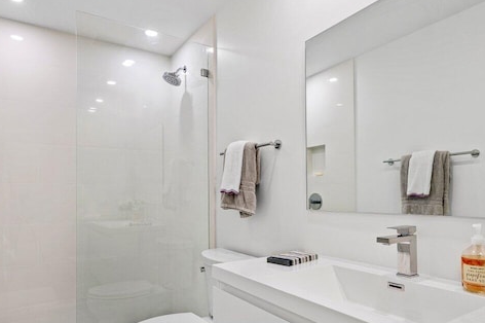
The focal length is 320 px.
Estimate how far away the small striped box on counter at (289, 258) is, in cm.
123.5
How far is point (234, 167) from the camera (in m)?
1.70
